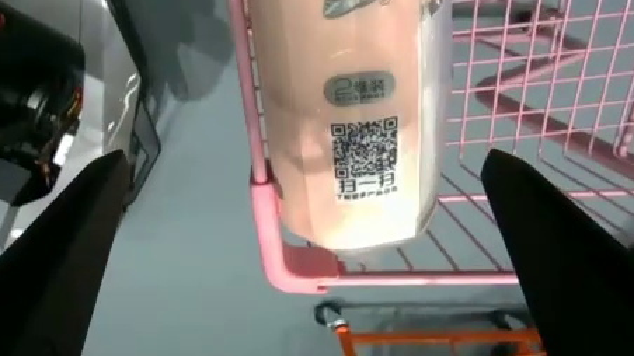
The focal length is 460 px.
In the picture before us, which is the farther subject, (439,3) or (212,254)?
(212,254)

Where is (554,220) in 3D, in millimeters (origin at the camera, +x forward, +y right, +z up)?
(100, 48, -9)

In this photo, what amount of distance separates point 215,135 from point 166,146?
10.9 centimetres

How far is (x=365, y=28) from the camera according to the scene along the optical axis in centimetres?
16.6

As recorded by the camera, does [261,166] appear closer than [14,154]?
Yes

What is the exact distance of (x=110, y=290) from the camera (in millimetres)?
1191

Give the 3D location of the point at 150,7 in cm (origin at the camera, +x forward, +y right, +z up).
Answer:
(82.2, -30.7, 31.3)

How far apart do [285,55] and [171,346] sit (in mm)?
1353

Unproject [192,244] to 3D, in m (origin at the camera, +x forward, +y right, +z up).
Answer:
(1.128, -0.314, -0.166)

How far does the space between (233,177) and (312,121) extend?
873mm

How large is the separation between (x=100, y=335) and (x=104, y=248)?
1384 mm

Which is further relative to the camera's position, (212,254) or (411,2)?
(212,254)

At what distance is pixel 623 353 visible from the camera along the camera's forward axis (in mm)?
80

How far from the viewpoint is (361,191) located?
0.672 ft

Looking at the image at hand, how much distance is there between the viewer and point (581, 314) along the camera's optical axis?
0.295 feet

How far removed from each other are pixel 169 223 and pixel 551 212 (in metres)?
1.066

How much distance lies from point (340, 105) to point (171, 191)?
0.922m

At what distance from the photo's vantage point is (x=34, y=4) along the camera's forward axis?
1.969 feet

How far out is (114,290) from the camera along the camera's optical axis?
1189mm

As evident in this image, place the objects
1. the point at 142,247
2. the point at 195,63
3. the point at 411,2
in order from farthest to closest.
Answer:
the point at 142,247 → the point at 195,63 → the point at 411,2

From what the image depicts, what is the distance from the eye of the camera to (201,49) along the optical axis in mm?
875

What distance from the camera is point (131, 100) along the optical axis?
719 millimetres

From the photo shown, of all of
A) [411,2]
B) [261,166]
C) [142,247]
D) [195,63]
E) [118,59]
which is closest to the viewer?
[411,2]
